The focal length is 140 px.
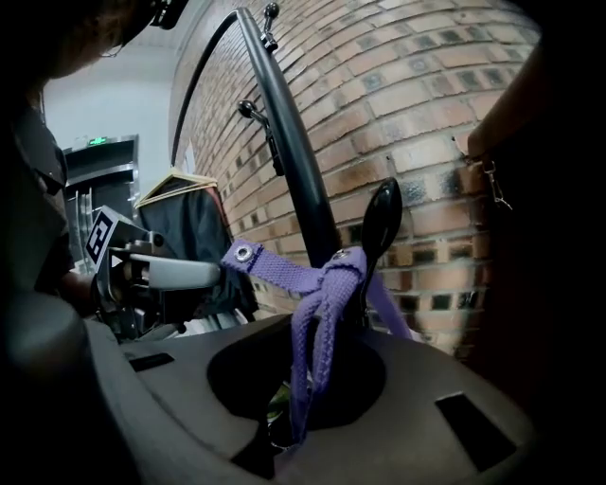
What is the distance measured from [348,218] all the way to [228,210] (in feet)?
1.939

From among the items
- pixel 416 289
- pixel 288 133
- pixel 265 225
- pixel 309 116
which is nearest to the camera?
pixel 288 133

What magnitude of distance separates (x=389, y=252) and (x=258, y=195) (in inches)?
17.58

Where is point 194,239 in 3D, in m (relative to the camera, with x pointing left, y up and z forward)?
(0.522, 0.016, 0.593)

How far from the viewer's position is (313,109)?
278 millimetres

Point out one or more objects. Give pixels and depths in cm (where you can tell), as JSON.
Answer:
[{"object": "metal clip", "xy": [497, 198]}, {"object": "purple webbing strap", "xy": [322, 295]}, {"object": "wooden hanger", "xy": [173, 193]}, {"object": "dark coat rack pole", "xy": [285, 124], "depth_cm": 8.3}]

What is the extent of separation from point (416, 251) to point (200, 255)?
80.7cm

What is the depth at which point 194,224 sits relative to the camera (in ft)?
1.959

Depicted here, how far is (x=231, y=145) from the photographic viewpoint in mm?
511

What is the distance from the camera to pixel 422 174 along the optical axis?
202 mm

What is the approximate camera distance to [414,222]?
0.776 feet

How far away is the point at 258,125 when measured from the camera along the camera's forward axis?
393 millimetres

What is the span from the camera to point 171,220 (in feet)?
1.798

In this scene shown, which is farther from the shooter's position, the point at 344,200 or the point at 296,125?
the point at 344,200

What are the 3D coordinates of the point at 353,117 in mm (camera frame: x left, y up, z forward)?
(-107, 264, 238)

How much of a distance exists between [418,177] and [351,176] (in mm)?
135

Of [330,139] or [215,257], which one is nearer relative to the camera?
[330,139]

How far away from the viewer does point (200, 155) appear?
0.748 meters
